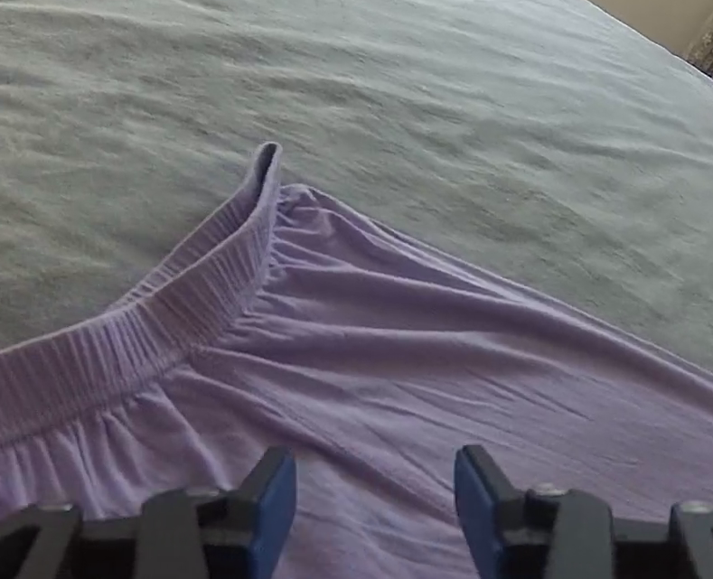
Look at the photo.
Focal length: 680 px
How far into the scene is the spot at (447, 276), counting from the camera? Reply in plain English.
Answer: Around 11.7 in.
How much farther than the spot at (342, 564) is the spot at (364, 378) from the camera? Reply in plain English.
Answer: Looks like 2.4 in.
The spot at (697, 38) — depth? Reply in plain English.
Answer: It's about 83.7 in away.
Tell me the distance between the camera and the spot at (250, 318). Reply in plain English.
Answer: Its depth is about 8.9 in.
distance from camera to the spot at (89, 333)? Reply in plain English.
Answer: 7.0 in from the camera.
